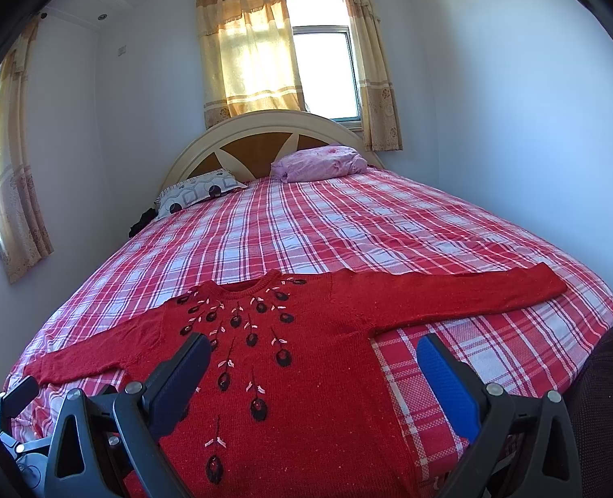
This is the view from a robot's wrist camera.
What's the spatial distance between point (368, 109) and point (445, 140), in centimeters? 76
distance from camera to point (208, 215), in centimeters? 112
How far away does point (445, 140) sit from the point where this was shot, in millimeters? 1809
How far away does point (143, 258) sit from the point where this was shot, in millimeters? 752
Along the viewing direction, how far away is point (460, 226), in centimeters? 61
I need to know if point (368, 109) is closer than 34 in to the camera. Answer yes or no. no
